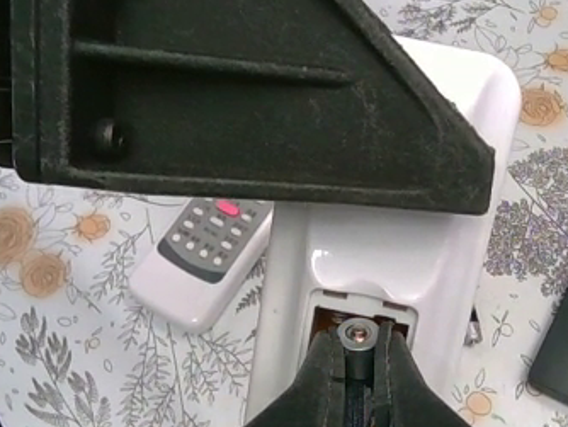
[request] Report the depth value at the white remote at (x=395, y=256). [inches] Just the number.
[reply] 6
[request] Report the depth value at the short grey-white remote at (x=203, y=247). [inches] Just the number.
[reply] 15
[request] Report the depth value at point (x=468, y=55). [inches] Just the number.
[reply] 5
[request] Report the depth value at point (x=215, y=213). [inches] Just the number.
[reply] 15
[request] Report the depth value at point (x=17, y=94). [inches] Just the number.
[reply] 5
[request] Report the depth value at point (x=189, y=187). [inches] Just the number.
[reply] 5
